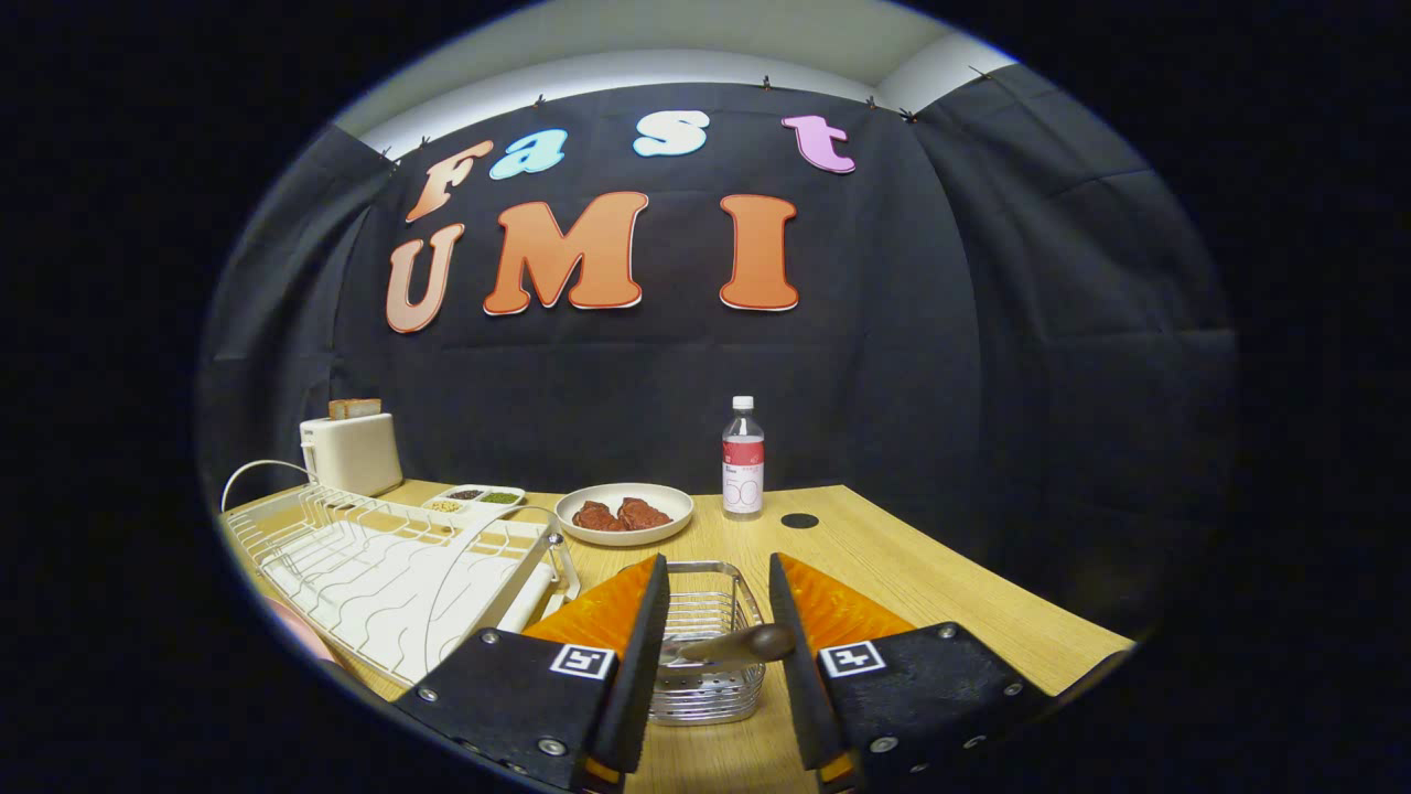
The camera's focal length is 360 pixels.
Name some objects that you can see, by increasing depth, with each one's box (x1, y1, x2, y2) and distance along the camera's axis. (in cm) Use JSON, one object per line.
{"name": "brown fried chicken", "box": [572, 501, 622, 532], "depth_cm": 46.5}
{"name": "brown fried chicken", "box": [617, 497, 671, 530], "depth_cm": 47.9}
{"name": "clear plastic bottle", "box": [722, 396, 764, 521], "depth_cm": 49.1}
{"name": "white plate", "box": [556, 483, 694, 547], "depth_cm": 52.2}
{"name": "orange letter", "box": [483, 192, 648, 315], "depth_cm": 62.6}
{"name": "orange letter", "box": [720, 195, 798, 311], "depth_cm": 66.7}

